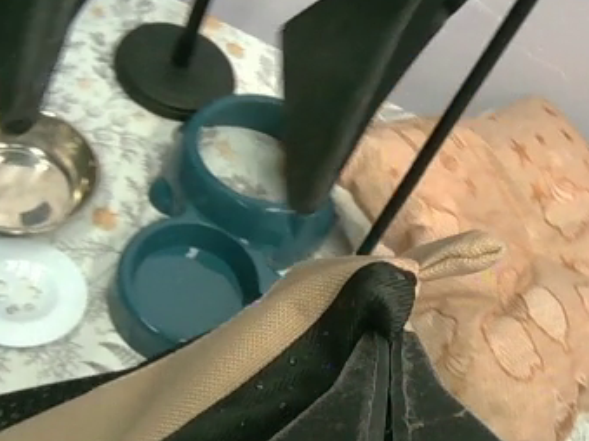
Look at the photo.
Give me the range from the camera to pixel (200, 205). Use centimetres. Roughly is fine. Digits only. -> 57
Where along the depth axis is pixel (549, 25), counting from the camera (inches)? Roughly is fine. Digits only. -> 28
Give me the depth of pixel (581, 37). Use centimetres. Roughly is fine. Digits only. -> 72
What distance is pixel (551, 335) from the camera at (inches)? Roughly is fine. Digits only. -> 21
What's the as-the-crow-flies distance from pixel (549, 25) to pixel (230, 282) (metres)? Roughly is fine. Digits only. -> 0.44
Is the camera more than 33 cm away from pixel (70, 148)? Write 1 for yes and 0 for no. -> 1
